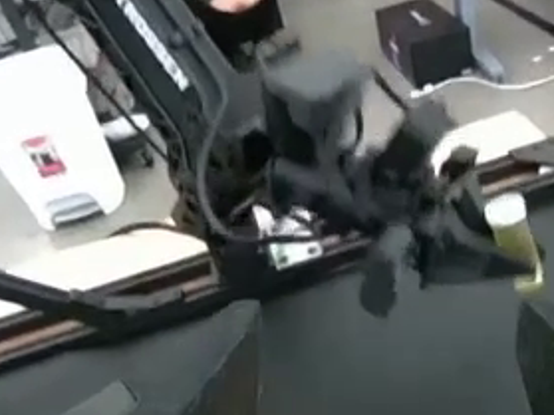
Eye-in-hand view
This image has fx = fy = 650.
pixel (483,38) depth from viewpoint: 299 centimetres.
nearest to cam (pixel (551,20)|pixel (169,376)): Pixel (169,376).
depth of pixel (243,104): 52 centimetres.
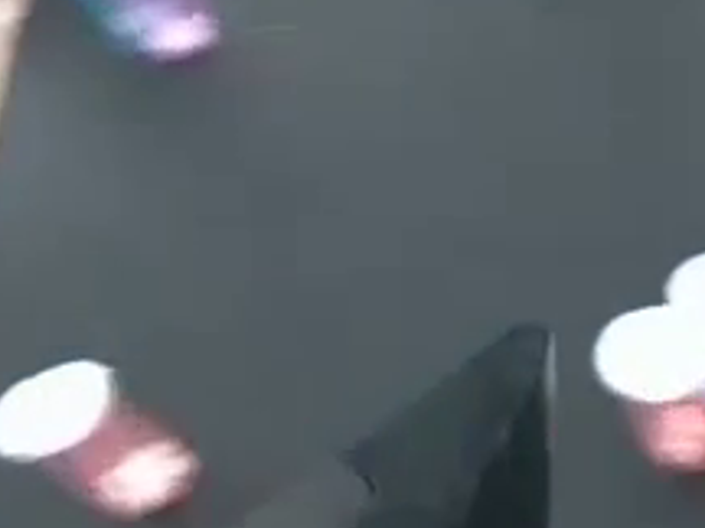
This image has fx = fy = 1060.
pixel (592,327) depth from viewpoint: 36 centimetres.
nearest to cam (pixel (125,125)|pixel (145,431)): Pixel (145,431).
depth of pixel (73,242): 48 centimetres.
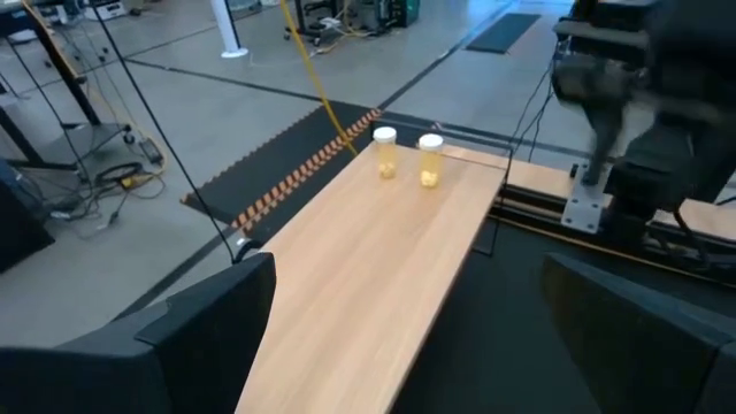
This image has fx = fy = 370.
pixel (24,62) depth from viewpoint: 339 centimetres.
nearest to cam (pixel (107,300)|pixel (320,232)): Pixel (320,232).
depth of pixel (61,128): 281 centimetres.
